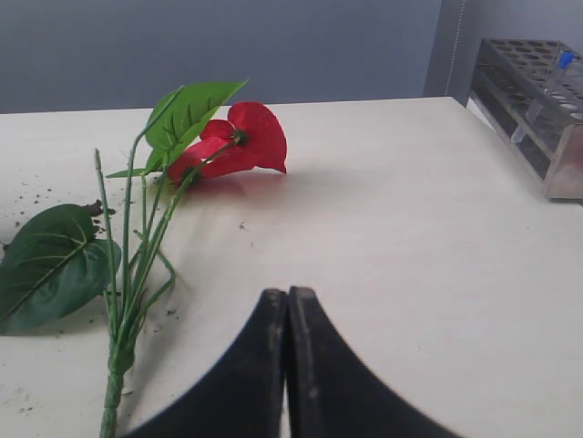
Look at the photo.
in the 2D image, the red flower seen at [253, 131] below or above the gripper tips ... above
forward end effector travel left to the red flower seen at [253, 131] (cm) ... 36.9
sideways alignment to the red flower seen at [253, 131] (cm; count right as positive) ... -3.4
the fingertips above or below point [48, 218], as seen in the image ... below
